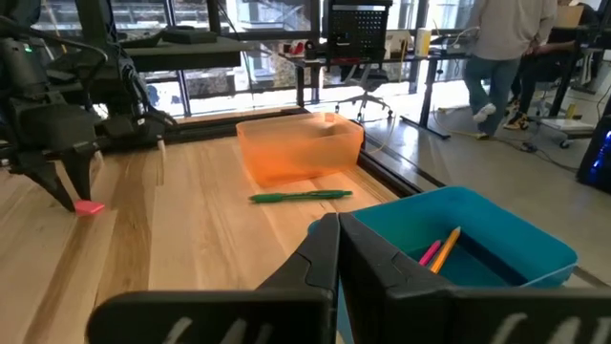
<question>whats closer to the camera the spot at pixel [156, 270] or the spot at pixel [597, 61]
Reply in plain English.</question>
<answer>Closer: the spot at pixel [156, 270]</answer>
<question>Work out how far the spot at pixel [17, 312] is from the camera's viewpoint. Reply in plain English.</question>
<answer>The spot at pixel [17, 312] sits about 0.9 feet away.</answer>
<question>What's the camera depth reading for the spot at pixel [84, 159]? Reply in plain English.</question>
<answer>Depth: 1.2 feet.</answer>
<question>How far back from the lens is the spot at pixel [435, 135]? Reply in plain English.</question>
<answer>About 10.3 feet from the camera.</answer>
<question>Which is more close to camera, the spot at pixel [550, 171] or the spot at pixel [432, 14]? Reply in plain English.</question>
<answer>It looks like the spot at pixel [550, 171] is nearer.</answer>
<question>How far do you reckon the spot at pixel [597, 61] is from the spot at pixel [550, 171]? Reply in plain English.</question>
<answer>Estimated: 6.1 feet.</answer>
